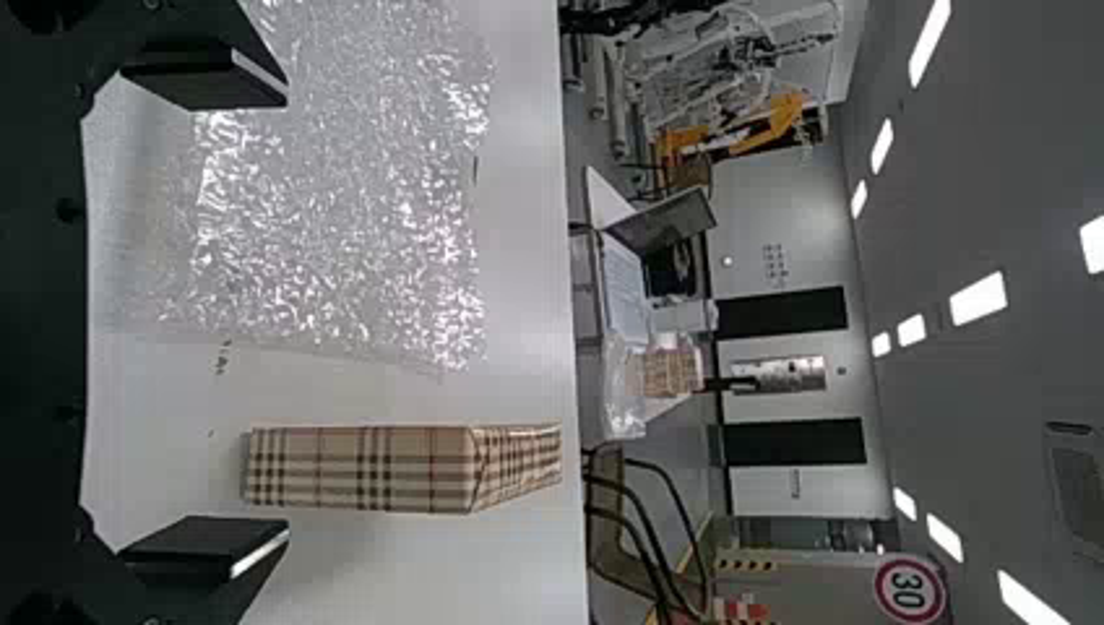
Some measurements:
Not the length, the width: how wide is the plaid box near (363, 470) in centimetres?
Answer: about 3 cm
Longest side of the plaid box near (363, 470) — how long in centimetres?
Answer: about 14 cm
